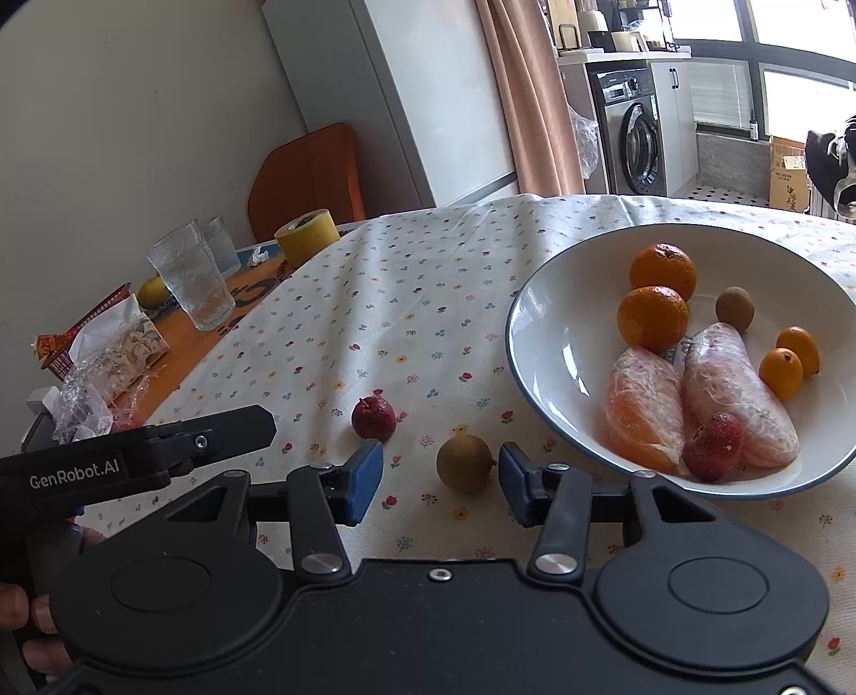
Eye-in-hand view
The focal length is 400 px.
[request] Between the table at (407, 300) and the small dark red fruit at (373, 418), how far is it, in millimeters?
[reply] Roughly 140 mm in a straight line.
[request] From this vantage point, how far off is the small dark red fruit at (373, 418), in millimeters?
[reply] 205 mm.
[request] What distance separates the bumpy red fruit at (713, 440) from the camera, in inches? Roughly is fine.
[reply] It's about 4 in away.
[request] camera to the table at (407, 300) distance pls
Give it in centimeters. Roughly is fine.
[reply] Approximately 32 cm.
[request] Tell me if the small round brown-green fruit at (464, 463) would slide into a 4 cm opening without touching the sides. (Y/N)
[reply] Y
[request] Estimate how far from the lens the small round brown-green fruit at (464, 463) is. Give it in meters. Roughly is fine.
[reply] It's about 0.16 m away.
